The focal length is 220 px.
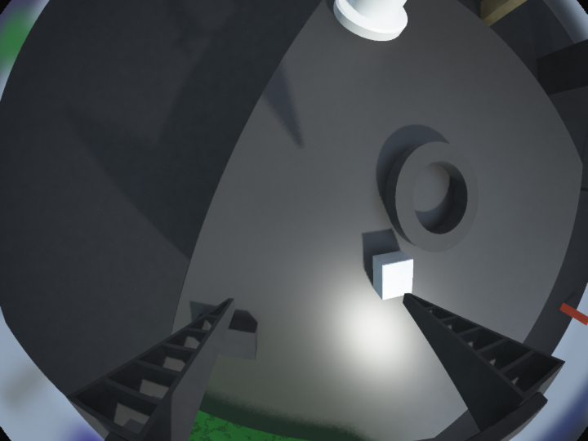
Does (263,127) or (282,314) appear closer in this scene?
(263,127)

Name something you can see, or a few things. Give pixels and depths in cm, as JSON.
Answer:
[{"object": "block", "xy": [392, 274], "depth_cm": 19.9}]

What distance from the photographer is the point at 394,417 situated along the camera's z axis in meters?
0.281

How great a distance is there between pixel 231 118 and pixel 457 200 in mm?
893

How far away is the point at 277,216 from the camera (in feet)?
0.721

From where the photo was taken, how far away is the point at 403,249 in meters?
0.225

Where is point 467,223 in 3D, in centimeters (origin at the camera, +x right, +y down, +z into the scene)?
(19.3, 0.3, 19.6)

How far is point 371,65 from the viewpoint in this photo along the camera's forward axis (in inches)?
7.62

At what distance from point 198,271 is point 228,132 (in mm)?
788

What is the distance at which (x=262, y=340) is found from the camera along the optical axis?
0.799ft

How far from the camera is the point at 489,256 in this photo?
0.228 metres

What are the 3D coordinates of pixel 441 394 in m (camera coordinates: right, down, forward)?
(0.291, 0.344, 0.275)

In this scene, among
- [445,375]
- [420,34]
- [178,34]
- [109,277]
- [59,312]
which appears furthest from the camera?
[59,312]

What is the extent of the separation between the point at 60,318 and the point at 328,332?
2.427 metres

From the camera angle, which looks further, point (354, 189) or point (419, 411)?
point (419, 411)

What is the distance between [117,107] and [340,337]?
54.96 inches

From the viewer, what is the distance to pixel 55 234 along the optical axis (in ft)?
3.098

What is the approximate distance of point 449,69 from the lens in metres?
0.190
